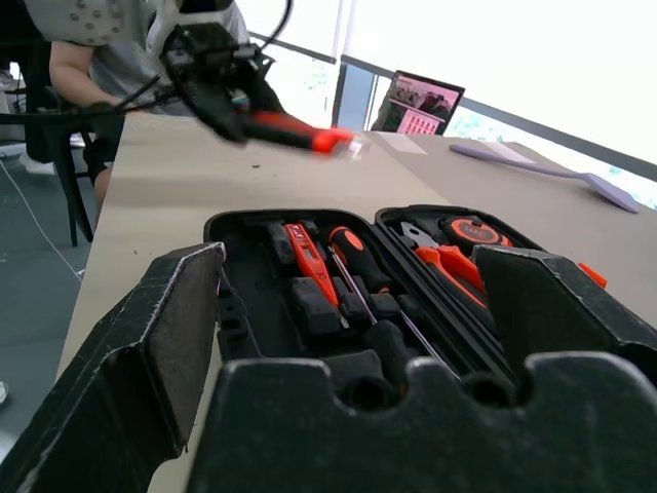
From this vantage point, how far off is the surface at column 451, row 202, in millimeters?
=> 554 millimeters
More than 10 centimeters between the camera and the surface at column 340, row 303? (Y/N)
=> Y
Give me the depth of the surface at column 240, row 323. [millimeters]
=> 228 millimeters
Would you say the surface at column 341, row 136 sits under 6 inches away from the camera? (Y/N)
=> N
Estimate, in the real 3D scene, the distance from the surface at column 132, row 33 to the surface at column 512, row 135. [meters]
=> 0.903 meters
